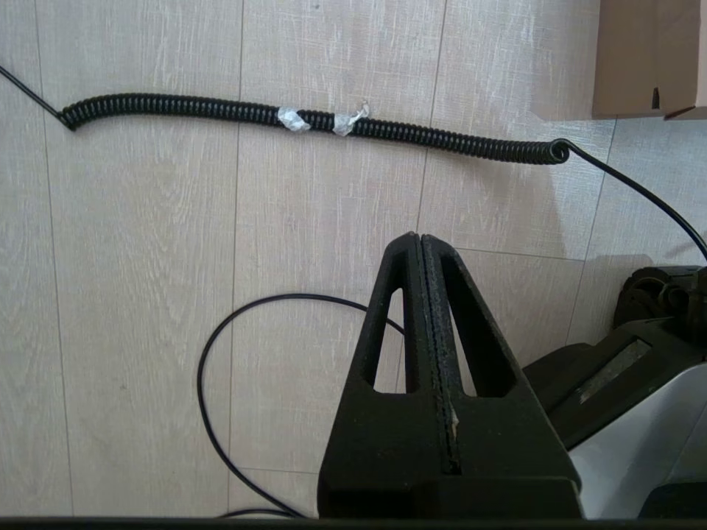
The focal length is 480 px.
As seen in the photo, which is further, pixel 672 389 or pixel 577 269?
pixel 577 269

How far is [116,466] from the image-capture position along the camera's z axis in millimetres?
651

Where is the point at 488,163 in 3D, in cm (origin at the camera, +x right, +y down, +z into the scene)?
(14.5, -11.1, 52.1)

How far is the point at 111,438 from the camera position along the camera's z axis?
25.10 inches

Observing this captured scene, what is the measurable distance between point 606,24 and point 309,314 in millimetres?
442

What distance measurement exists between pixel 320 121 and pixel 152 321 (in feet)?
1.02

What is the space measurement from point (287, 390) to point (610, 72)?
0.51 meters

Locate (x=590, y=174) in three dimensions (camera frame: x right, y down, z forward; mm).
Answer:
(259, -100, 521)

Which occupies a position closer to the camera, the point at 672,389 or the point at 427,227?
the point at 672,389

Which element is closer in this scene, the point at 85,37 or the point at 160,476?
the point at 85,37

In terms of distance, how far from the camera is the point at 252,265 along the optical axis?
1.848 feet

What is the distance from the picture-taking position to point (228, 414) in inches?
24.62

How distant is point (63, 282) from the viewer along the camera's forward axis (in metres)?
0.57

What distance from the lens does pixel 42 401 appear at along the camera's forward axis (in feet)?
2.03

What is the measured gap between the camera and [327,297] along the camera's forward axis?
0.57 m

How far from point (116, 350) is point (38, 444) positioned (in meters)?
0.18

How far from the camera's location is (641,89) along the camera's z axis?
0.42 meters

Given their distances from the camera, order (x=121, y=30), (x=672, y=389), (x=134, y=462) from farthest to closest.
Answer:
(x=134, y=462) > (x=121, y=30) > (x=672, y=389)

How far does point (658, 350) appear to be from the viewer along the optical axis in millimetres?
388

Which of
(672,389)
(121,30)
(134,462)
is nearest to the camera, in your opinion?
(672,389)

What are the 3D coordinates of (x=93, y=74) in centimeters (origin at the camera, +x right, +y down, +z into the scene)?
(-26.5, -19.3, 50.2)

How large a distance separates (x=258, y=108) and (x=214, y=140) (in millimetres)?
64

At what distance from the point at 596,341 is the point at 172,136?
1.761ft
